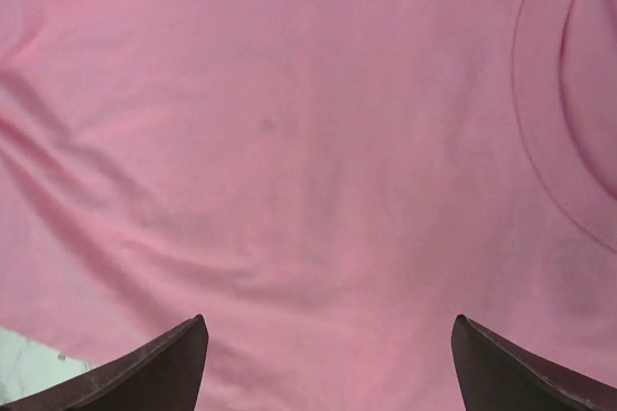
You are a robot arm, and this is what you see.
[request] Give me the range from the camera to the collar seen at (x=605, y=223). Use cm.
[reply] 18.4 cm or so.
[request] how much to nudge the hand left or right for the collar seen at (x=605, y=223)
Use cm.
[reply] From here, 11.7 cm to the right.
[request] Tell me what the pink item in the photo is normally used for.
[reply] It is a garment, normally worn on the upper body as clothing.
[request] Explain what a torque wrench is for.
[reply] A torque wrench tightens nuts and bolts to a specific, set amount of turning force.
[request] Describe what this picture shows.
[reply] A pink shirt with some wrinkles and a curved neckline is spread out beneath two dark gripper fingers, with a bit of pale surface showing at the lower left.
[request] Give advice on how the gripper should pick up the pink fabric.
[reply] Pinch a fold or edge of the soft cloth gently and lift slowly so it doesn't snag or stretch.
